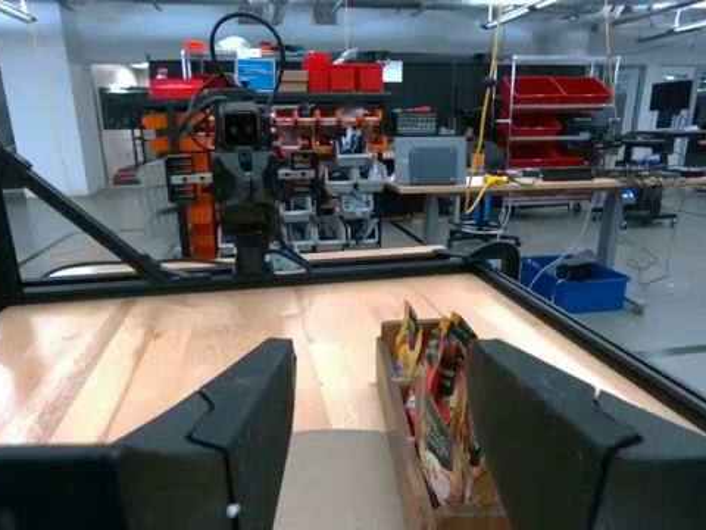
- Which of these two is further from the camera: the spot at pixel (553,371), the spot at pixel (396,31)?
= spot at pixel (396,31)
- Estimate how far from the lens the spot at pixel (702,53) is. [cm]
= 480.7
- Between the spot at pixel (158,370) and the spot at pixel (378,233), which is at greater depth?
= spot at pixel (378,233)
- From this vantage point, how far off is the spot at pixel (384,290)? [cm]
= 73.5
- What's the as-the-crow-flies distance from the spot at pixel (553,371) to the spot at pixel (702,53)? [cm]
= 619.6
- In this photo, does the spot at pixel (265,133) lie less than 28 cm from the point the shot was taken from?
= no
